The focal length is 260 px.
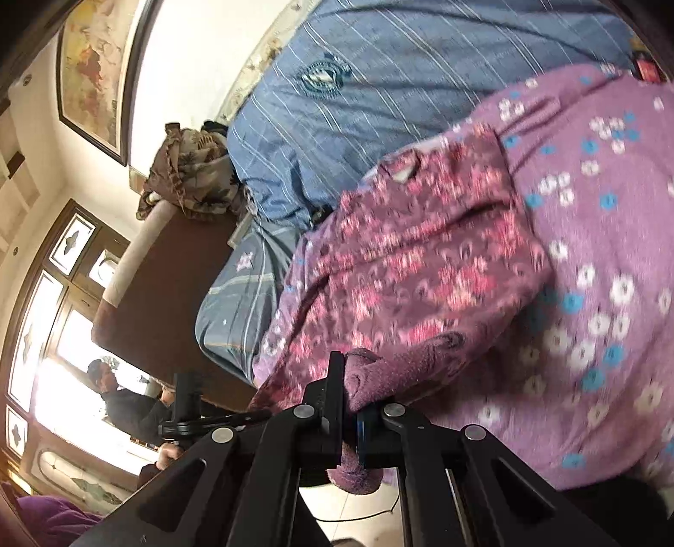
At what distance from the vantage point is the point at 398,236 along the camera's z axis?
0.366m

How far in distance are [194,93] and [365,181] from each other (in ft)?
3.134

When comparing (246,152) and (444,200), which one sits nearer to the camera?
(444,200)

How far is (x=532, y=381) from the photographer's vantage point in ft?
0.528

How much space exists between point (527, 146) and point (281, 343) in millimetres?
570

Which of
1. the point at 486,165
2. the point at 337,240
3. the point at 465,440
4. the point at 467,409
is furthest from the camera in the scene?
the point at 337,240

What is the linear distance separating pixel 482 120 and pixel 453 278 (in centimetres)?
29.7

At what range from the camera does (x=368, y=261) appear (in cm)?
41.8

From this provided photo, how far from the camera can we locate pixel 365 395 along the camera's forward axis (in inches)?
3.36

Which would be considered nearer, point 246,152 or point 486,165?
point 486,165

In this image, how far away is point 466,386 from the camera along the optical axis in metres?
0.207

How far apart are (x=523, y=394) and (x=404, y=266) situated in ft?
0.731

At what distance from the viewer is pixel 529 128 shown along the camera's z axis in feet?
0.878

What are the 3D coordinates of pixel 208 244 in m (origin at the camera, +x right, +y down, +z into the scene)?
(-0.479, -0.112, 0.899)

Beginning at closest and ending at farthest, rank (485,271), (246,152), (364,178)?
(485,271) → (364,178) → (246,152)

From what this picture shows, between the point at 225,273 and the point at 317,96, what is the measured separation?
1.977 ft

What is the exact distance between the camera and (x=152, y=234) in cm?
77.3

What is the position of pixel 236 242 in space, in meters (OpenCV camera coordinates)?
(-0.373, -0.117, 0.926)

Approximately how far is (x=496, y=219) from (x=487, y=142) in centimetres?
15.3

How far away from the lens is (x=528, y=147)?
0.263 meters

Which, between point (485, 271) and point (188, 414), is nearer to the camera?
point (485, 271)

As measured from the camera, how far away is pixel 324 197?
72.2cm

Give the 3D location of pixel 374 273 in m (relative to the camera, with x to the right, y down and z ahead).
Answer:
(0.055, -0.001, 0.389)
